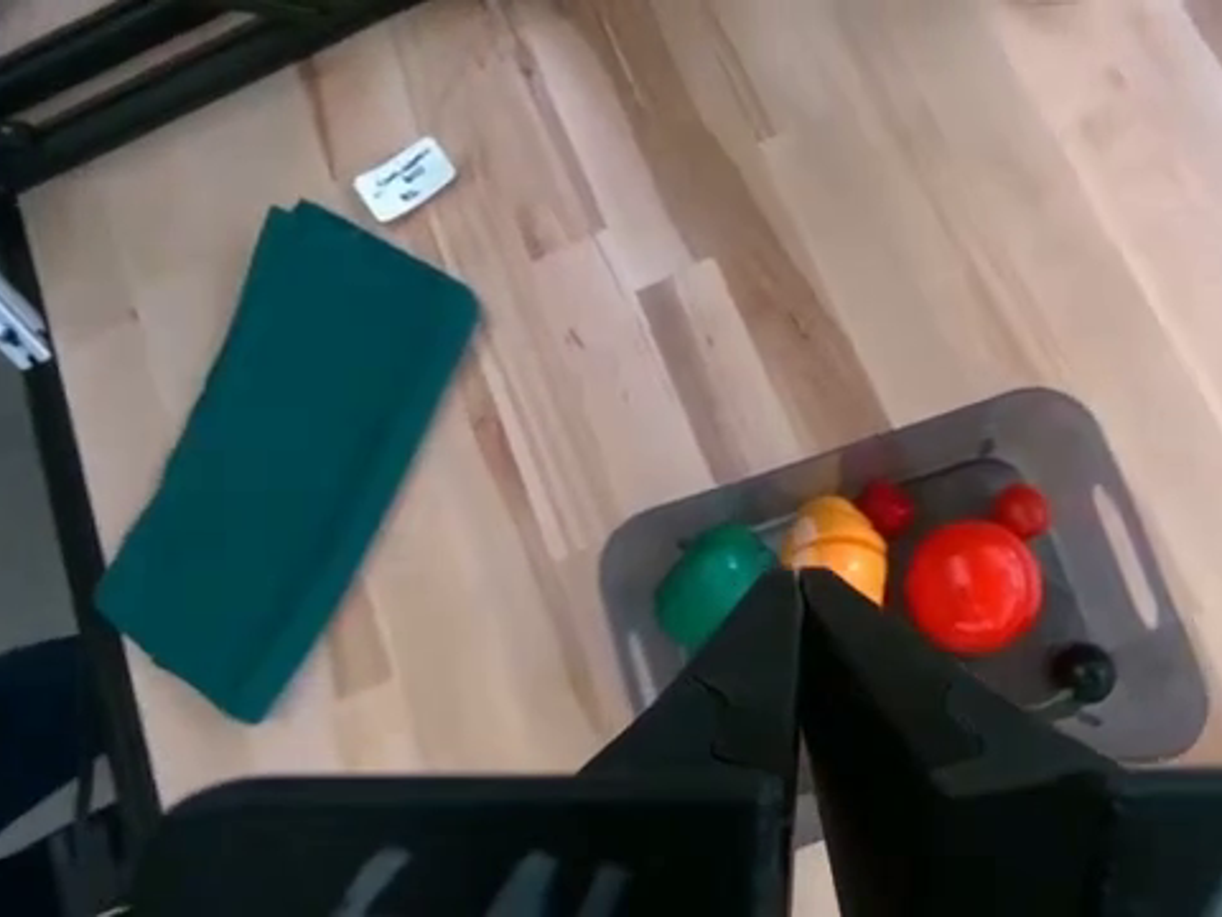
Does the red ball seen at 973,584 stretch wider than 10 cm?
No
